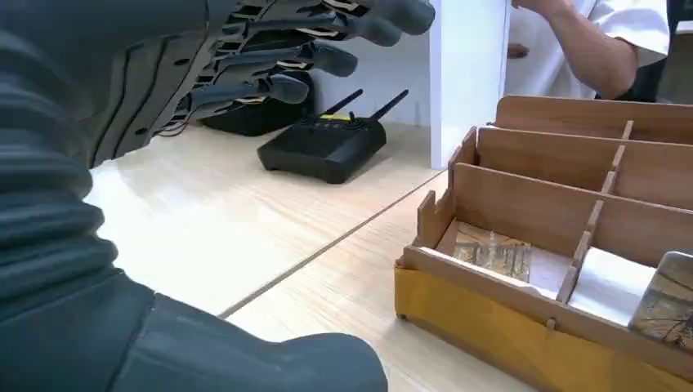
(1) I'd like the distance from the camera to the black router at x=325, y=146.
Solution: Around 51.6 centimetres.
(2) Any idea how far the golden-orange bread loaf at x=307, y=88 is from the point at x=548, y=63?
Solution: The camera can't see the golden-orange bread loaf from here.
